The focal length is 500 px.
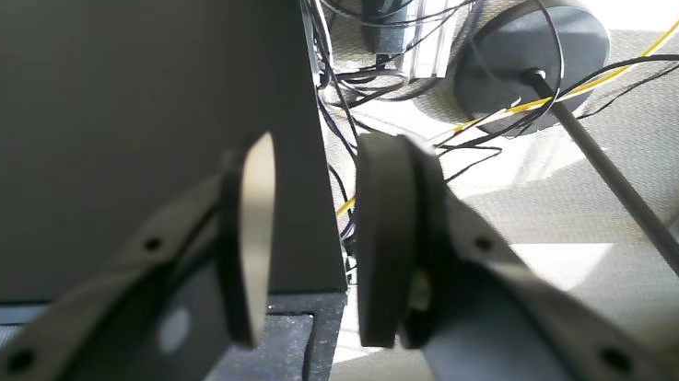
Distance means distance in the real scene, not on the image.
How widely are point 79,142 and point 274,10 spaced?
0.208m

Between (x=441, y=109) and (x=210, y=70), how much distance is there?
19.19 inches

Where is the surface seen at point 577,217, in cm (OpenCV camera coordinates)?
(46.8, 5.4, 99.9)

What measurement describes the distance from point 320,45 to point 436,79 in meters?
0.195

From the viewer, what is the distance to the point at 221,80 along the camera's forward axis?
0.339m

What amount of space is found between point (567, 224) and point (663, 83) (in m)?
0.316

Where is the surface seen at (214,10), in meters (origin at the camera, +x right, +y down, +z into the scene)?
(-0.103, -0.148, 0.411)

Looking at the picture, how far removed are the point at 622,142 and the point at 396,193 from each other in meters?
0.941

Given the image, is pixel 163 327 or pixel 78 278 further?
pixel 78 278

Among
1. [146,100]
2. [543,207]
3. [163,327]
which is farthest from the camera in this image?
[543,207]

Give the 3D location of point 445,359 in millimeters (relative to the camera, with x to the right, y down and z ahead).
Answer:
(19, 31, 92)

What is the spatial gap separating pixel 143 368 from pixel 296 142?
0.762ft

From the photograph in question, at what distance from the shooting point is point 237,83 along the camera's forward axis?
1.108 feet

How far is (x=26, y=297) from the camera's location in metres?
0.212

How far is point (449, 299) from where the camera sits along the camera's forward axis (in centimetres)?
8.8

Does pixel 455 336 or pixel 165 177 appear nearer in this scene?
pixel 455 336

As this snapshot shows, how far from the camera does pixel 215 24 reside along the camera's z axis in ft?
1.289

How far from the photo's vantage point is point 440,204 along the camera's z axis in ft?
0.306

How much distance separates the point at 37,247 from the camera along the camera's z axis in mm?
231

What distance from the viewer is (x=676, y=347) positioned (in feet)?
4.500

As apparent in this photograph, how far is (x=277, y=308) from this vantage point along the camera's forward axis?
0.770 ft

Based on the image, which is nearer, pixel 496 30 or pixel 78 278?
pixel 78 278

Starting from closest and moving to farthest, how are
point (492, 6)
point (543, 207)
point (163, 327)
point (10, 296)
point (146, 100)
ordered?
1. point (163, 327)
2. point (10, 296)
3. point (146, 100)
4. point (492, 6)
5. point (543, 207)
